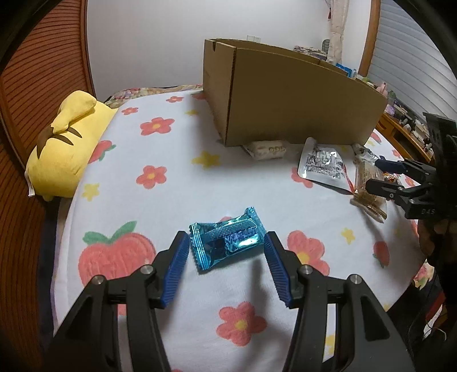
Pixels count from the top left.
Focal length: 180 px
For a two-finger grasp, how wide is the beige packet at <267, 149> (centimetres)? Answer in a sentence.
The breadth of the beige packet at <267, 149> is about 2.4 cm.
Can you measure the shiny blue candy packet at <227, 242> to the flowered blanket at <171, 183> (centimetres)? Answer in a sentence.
The segment joining the shiny blue candy packet at <227, 242> and the flowered blanket at <171, 183> has a length of 8.6 cm.
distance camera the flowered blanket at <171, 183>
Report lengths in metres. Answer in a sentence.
The range from the camera to the flowered blanket at <171, 183> is 0.174 m.
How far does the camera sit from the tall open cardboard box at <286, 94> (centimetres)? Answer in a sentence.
The z-distance from the camera to the tall open cardboard box at <286, 94> is 16.9 cm.
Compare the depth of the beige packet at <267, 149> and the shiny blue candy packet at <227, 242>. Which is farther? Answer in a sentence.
Of the pair the beige packet at <267, 149> and the shiny blue candy packet at <227, 242>, the one farther out is the beige packet.
